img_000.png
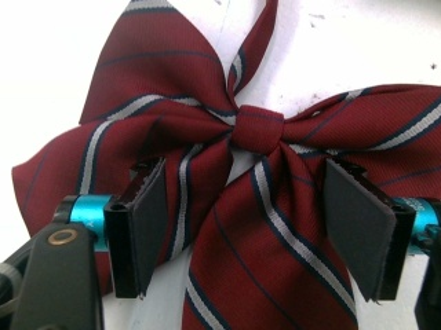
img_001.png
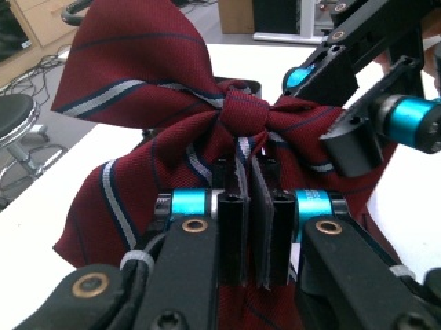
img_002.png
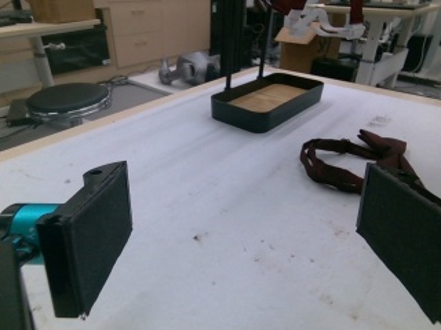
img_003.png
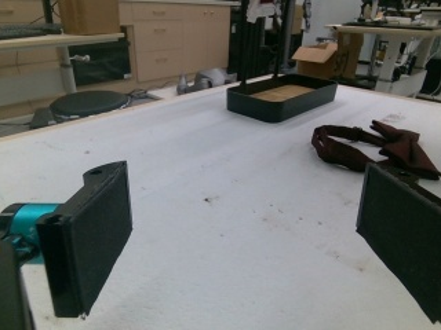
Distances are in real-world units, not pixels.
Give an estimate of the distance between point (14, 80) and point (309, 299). In the real scene, point (14, 80) and point (309, 299) are separated by 1.918 m, point to point.
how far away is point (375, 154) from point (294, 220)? The real-world distance between point (294, 220) and point (375, 154) is approximately 0.167 m.
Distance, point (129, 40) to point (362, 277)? Measured point to point, point (129, 40) and point (362, 277) are 2.881 m apart.
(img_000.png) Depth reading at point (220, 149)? The depth at point (220, 149) is 0.100 m.
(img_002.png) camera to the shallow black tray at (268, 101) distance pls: The shallow black tray at (268, 101) appears at a camera distance of 0.488 m.
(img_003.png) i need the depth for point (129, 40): The camera sees point (129, 40) at a depth of 2.651 m.
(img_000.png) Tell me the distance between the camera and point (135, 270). Seen from the camera, point (135, 270) lies at a depth of 0.069 m.
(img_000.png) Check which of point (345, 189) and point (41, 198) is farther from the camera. Looking at point (345, 189) and point (41, 198), the one further back is point (41, 198).
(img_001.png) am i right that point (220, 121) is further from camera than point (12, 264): nope
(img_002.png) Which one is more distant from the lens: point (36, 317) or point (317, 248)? Looking at point (36, 317) and point (317, 248), the one further back is point (317, 248).
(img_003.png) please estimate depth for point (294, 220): Seen from the camera, point (294, 220) lies at a depth of 0.226 m.
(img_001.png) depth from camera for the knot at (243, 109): The camera is separated from the knot at (243, 109) by 0.087 m.
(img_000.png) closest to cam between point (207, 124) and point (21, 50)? Between point (207, 124) and point (21, 50), the lens is nearest to point (207, 124).
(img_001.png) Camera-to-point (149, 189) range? The camera sees point (149, 189) at a depth of 0.090 m.
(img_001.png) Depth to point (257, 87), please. The distance between the lens and point (257, 87) is 0.411 m.
